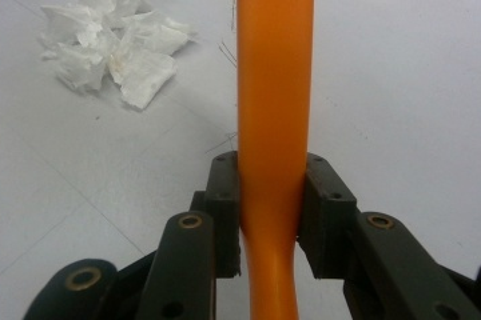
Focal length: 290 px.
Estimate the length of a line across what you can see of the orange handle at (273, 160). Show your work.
Actual size ≈ 2.0 cm
Edge pixels: (239, 160), (305, 160)
Size in pixels = 305 - 239 = 66 px
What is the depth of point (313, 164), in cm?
9.6
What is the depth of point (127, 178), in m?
0.183
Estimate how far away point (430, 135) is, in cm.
20.1
